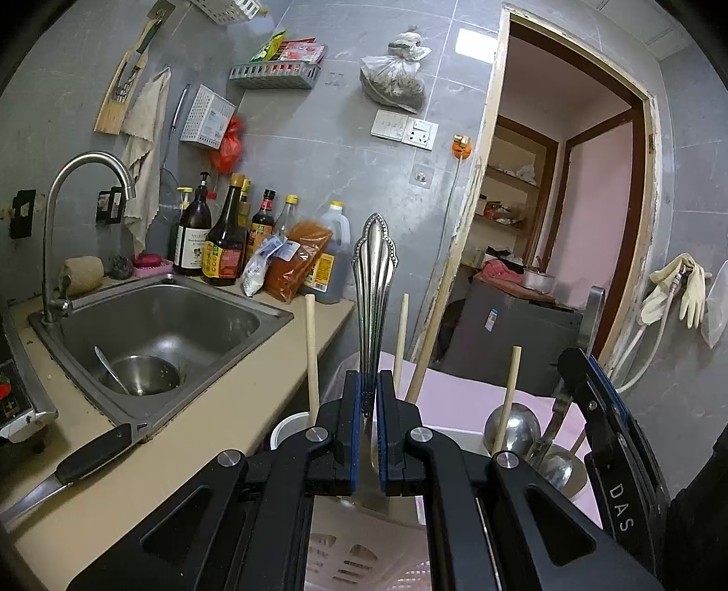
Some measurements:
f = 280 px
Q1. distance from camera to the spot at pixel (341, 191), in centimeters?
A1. 73.4 cm

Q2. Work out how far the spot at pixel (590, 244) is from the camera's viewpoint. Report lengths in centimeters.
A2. 117.9 cm

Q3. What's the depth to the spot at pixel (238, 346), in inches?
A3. 15.5 in

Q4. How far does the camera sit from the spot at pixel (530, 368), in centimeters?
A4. 114.4 cm

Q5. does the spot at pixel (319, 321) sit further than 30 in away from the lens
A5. nope

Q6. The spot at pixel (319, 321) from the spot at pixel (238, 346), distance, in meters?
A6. 0.217 m

